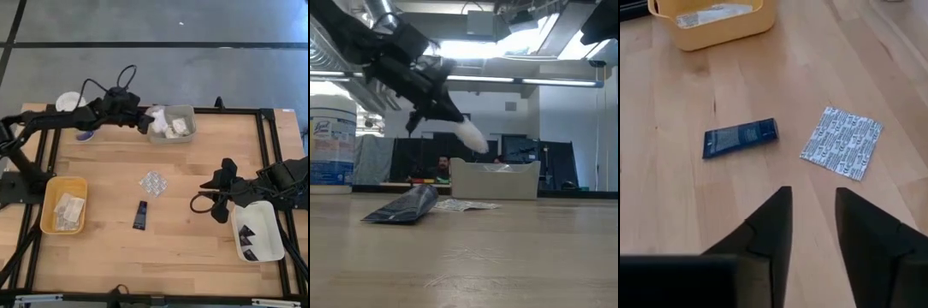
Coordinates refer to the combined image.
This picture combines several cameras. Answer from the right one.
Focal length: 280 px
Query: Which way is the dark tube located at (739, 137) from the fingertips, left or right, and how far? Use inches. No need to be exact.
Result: Looks like 3 inches to the left.
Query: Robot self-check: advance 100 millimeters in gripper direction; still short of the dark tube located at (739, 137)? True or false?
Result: True.
